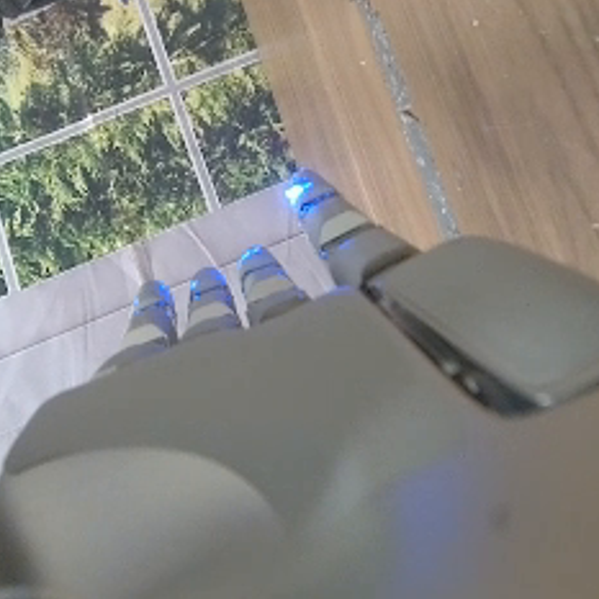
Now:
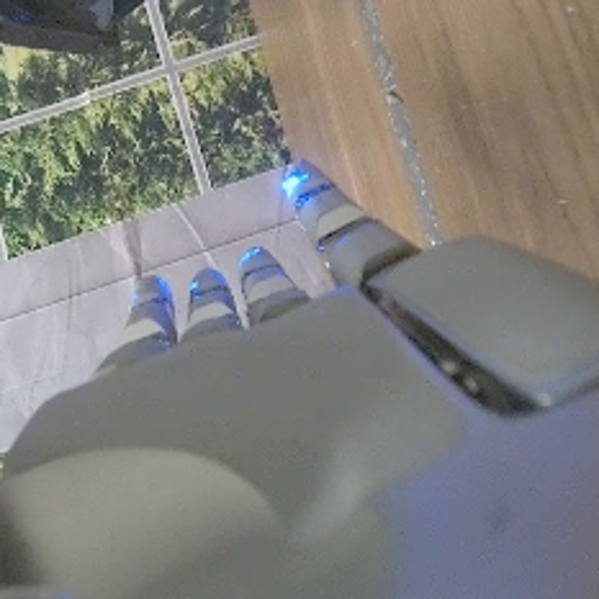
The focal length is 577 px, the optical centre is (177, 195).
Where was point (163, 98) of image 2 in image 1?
[166, 118]
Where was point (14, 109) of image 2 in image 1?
[18, 137]
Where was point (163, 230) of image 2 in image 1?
[174, 251]
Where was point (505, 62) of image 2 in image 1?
[528, 88]
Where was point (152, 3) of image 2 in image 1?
[150, 23]
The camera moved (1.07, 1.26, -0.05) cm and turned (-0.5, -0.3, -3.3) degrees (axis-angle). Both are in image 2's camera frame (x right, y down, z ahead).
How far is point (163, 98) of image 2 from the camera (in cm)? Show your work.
In image 1: (166, 118)
Lens distortion: small, but non-square pixels can throw off triangulation
Depth by eye ≈ 55.4 cm
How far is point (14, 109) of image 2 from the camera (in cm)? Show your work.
In image 1: (18, 137)
Lens distortion: small, but non-square pixels can throw off triangulation
Depth by eye ≈ 55.6 cm
